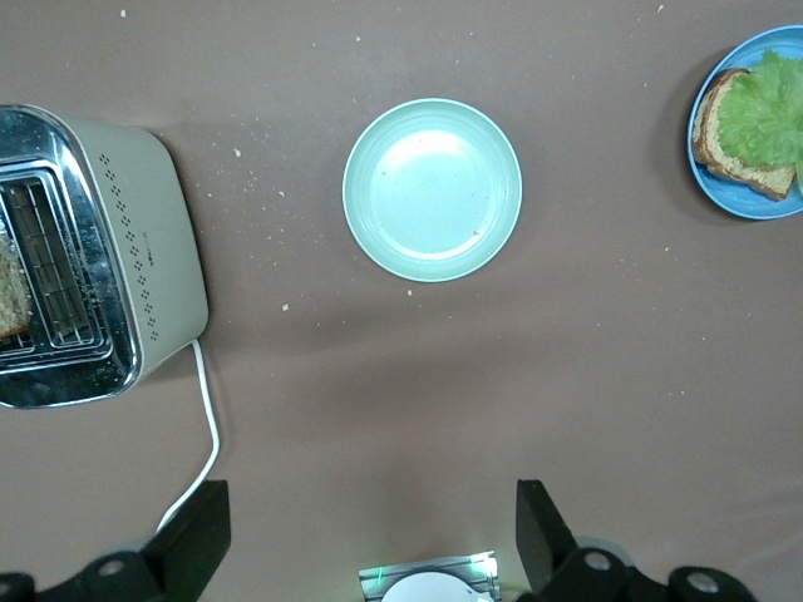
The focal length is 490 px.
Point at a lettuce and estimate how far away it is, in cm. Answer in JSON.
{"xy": [762, 105], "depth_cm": 50.5}
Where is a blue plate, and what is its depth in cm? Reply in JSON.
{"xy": [433, 174], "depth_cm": 54.8}
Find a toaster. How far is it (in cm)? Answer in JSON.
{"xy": [95, 226], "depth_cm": 38.6}
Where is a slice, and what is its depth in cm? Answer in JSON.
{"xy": [773, 182], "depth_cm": 53.2}
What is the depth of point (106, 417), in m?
0.618
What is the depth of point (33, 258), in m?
0.391
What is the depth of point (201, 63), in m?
0.520
